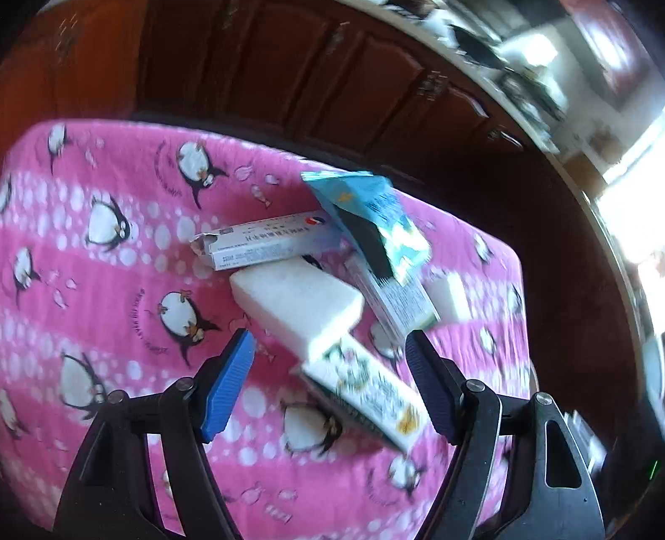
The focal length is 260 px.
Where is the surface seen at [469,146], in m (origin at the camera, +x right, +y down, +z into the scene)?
(0.681, -0.616, 1.048)

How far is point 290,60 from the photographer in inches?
28.22

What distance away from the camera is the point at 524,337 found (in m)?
0.360

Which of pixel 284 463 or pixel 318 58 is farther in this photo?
pixel 318 58

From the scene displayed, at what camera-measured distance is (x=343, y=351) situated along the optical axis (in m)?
0.186

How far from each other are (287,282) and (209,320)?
0.073m

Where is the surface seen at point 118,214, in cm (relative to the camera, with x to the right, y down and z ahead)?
(-19.9, -5.2, 17.6)

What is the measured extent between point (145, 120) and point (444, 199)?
1662mm

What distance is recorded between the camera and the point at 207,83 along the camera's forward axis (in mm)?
743

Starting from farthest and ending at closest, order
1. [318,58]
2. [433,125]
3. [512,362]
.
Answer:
[433,125], [318,58], [512,362]

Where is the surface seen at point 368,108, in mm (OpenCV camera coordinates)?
(151, -671, 920)

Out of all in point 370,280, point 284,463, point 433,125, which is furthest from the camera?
point 433,125

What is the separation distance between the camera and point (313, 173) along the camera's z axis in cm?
20.9

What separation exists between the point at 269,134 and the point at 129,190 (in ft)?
3.247

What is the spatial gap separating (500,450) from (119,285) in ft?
1.592

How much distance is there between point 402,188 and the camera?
1.342 metres

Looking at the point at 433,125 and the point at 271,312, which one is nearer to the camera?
the point at 271,312

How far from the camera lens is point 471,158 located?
112.0 cm

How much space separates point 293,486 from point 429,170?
1.377 m

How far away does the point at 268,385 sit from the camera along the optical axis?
0.184 m

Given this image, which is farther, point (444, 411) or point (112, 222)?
point (112, 222)

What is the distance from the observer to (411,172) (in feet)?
4.055
